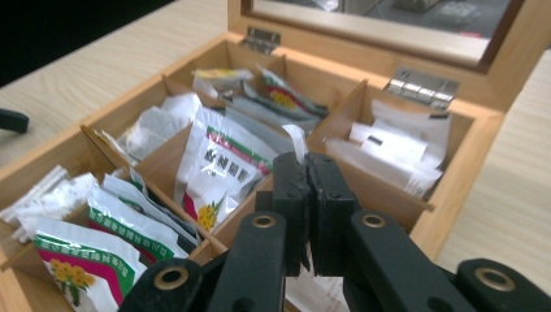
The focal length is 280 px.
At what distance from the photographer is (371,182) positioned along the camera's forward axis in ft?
0.458

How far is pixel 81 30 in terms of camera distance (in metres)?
0.730

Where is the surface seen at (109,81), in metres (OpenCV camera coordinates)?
(-0.223, -0.101, 0.379)

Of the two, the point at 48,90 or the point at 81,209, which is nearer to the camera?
the point at 81,209

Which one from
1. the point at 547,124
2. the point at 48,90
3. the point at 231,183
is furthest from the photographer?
the point at 48,90

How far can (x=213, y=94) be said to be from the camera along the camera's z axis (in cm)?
22.2

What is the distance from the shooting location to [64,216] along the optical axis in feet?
0.501

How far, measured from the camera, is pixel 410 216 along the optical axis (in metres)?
0.133

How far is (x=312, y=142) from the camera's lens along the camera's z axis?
0.522 ft

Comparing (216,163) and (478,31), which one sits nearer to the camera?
(216,163)

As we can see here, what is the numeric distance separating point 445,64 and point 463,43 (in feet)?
0.732

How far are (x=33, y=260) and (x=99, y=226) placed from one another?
33mm

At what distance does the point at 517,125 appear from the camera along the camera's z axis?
242 mm

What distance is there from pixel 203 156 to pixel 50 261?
9.2 centimetres

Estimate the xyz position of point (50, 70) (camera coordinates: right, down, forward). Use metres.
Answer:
(-0.336, -0.127, 0.419)

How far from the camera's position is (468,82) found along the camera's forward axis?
0.525ft

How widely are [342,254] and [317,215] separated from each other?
1.3 cm

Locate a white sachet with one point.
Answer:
(296,138)
